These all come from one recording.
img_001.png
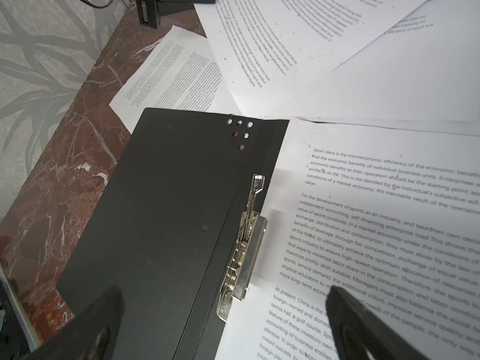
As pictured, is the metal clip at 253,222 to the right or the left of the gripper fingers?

Right.

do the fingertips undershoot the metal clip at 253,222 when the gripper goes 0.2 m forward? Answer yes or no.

No.

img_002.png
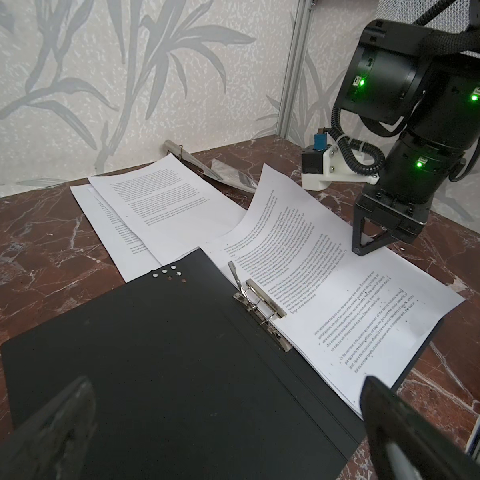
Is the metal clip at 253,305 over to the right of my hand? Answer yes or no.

Yes.

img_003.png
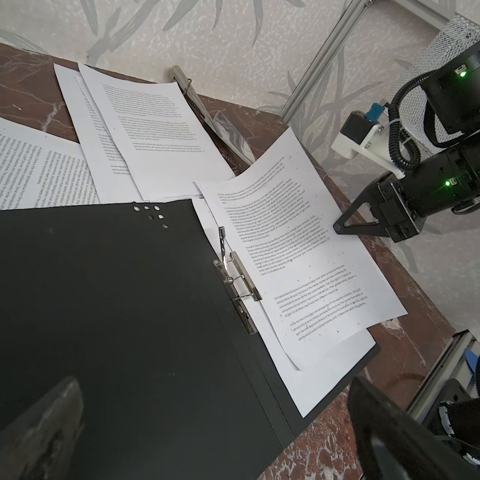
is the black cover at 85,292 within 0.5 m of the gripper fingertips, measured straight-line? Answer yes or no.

Yes.

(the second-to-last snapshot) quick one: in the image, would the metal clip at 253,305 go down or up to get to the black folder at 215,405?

Down.

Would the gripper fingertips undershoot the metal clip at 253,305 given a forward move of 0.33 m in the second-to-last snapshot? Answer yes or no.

No.

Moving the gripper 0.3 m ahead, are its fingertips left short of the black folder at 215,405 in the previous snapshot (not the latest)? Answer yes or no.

No.

